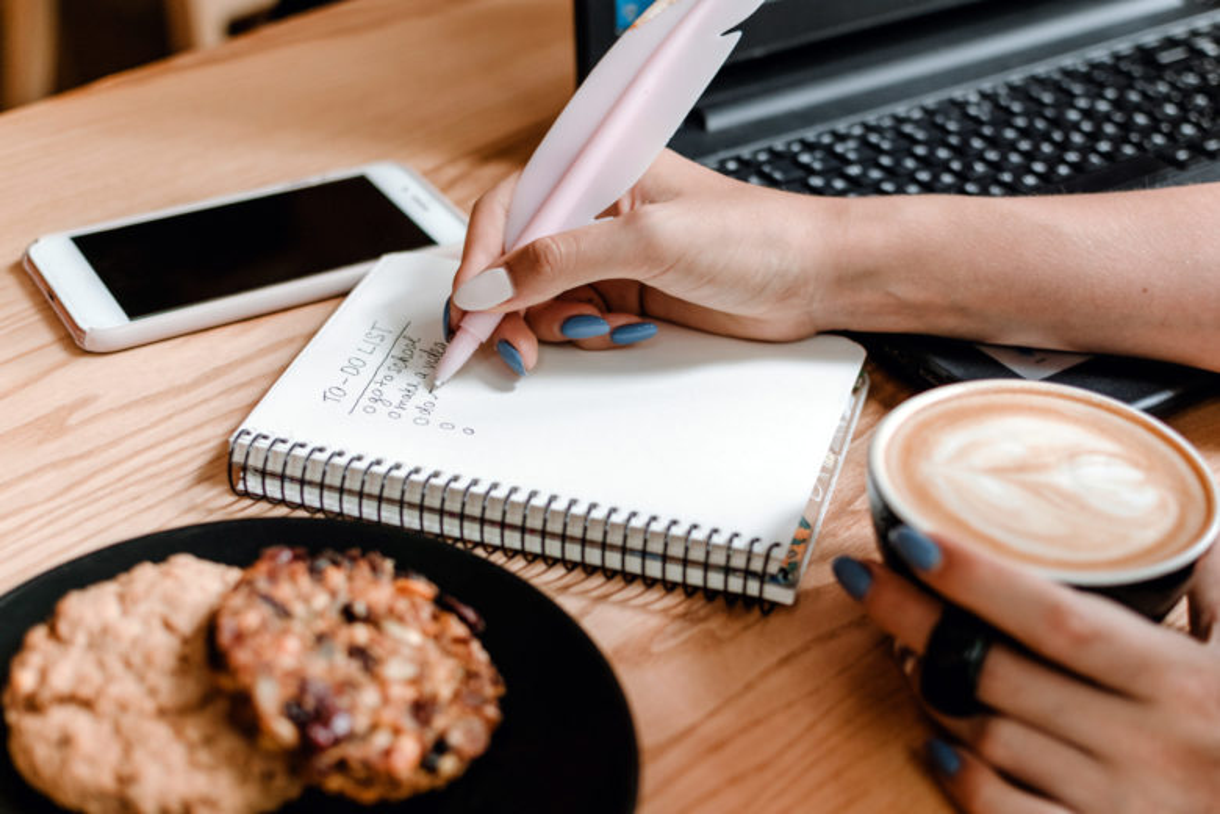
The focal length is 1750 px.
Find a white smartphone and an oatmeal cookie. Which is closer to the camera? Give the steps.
White smartphone: at (235, 254), depth ≈ 53.4 cm
Oatmeal cookie: at (358, 670), depth ≈ 38.2 cm
Comparison: 38.2 < 53.4
Closer to the camera: oatmeal cookie
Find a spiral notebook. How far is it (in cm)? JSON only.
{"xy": [562, 443], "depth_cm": 46.0}
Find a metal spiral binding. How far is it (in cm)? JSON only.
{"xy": [499, 533], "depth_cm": 44.5}
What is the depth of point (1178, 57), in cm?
64.2
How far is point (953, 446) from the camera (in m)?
0.41
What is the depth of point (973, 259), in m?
0.50
